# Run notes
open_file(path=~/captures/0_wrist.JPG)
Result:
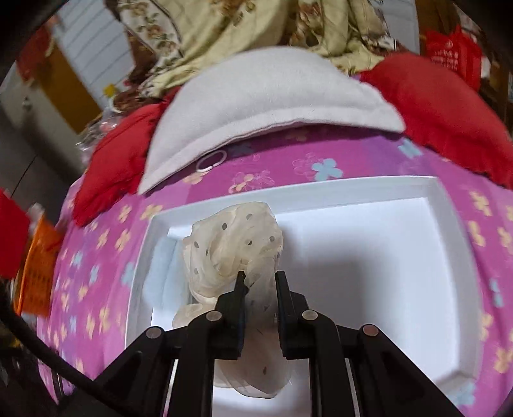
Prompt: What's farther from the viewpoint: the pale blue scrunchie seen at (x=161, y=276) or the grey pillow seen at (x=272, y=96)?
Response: The grey pillow.

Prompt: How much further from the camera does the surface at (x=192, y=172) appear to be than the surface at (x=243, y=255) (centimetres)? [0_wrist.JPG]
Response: 15.0cm.

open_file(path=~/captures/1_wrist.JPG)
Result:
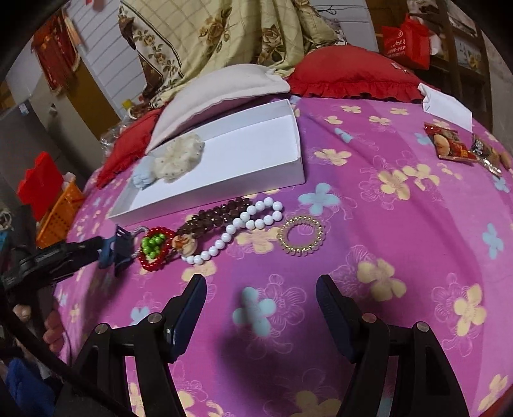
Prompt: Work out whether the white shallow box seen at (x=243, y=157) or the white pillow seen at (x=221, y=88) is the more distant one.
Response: The white pillow.

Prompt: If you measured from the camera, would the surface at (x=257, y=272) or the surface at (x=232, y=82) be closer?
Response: The surface at (x=257, y=272).

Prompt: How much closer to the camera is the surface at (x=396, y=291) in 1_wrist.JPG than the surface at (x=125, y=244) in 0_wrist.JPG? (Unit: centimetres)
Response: 15.1cm.

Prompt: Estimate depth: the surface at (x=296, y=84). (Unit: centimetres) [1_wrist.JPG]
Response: 38.0cm.

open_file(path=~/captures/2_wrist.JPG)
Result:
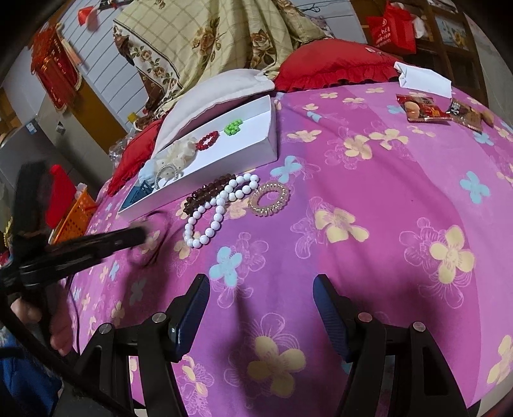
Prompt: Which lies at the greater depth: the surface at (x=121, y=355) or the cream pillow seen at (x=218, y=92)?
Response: The cream pillow seen at (x=218, y=92).

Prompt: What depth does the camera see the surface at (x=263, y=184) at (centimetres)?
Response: 20.8cm.

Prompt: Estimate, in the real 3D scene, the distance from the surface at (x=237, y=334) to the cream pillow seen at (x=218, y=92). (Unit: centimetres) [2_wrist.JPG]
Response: 53.2cm.

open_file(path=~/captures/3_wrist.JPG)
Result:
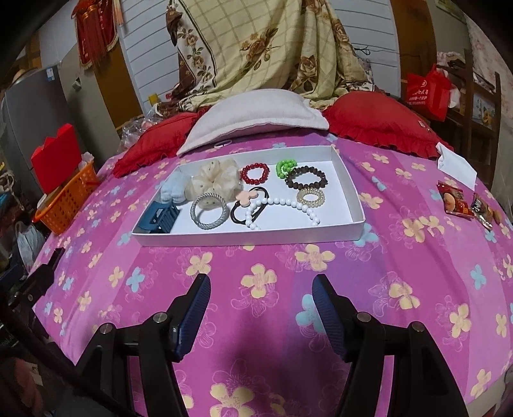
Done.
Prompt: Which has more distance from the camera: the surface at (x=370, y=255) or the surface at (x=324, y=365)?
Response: The surface at (x=370, y=255).

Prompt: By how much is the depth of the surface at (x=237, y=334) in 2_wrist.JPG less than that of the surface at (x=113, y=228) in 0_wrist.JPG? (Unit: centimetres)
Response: 17.1cm.

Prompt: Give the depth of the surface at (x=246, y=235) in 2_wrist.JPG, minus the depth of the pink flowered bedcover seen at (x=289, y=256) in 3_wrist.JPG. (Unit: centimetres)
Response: -5.0cm.

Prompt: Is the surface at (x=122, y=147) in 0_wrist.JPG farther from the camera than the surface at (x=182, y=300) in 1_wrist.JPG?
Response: Yes.

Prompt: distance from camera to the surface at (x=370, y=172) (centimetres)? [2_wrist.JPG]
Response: 15.6cm.

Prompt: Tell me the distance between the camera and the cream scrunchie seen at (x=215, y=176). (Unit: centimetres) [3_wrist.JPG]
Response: 34.0cm.

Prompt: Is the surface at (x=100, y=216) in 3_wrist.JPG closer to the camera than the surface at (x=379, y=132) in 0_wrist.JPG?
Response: No.

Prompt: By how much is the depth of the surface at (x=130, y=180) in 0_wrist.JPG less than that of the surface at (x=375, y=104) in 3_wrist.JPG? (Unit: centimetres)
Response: 6.2cm.

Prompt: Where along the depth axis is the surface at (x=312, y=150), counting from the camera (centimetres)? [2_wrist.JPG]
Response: 21.0cm.

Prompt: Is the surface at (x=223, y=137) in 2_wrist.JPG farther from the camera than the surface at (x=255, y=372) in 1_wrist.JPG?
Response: Yes.

